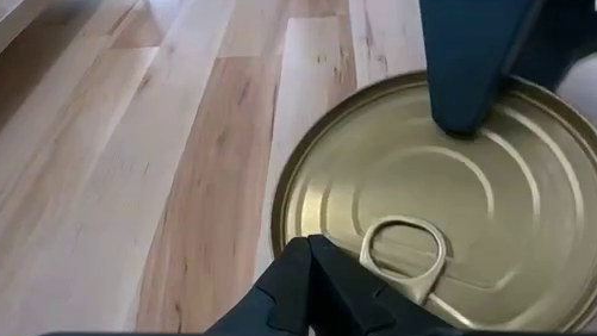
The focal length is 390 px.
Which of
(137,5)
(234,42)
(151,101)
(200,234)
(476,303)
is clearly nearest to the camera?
(476,303)

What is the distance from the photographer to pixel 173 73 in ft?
0.623

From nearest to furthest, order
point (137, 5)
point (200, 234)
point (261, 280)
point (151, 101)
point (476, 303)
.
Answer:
point (261, 280) < point (476, 303) < point (200, 234) < point (151, 101) < point (137, 5)

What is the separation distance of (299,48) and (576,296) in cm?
15.0

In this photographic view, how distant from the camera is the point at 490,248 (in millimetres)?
115

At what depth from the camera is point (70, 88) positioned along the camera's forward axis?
0.188m

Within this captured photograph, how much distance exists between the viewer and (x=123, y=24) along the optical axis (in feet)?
0.734

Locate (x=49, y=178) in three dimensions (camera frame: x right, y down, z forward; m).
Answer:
(-0.102, 0.004, 0.151)

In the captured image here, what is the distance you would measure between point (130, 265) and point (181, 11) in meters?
0.162

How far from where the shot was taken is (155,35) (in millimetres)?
214

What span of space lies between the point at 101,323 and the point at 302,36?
15.9cm

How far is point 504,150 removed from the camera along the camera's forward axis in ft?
0.418

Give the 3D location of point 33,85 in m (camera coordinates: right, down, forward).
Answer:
(-0.136, -0.043, 0.192)

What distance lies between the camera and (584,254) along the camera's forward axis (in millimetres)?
107

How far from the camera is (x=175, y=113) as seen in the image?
17.1 cm

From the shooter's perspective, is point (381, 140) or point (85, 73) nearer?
point (381, 140)

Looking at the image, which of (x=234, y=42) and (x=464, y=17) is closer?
(x=464, y=17)

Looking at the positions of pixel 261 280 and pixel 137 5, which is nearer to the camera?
pixel 261 280

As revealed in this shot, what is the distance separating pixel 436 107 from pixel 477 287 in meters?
0.057

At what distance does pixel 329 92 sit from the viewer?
0.568 feet

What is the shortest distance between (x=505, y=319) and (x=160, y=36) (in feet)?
0.673

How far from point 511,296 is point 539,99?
0.062 m

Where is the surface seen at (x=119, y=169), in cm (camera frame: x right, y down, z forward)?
(-7.2, 0.1, 15.2)
